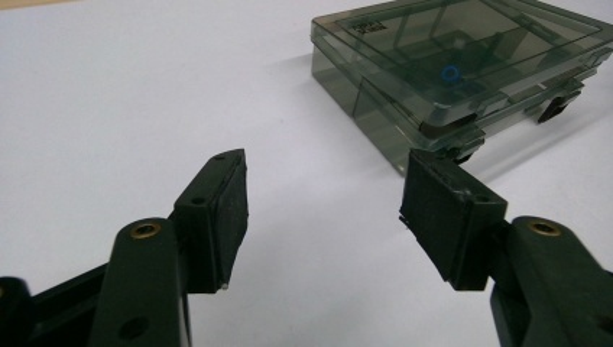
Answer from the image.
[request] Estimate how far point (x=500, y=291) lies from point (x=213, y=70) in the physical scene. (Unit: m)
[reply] ~0.255 m
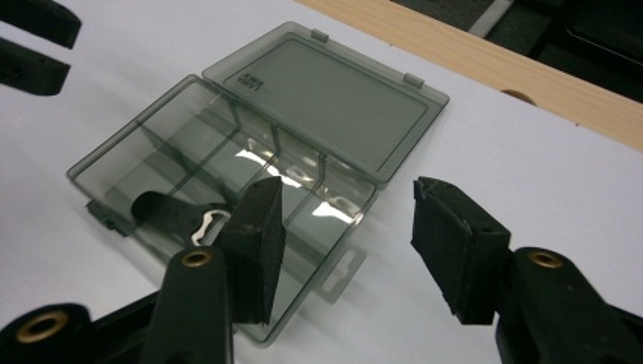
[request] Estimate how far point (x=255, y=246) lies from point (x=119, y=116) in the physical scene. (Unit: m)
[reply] ~0.319 m
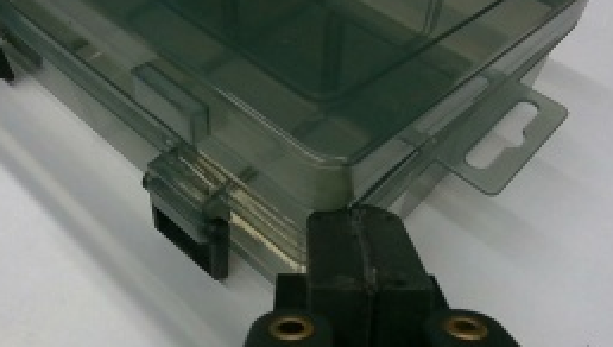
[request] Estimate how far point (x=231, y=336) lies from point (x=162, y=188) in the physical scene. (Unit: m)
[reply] ~0.043 m
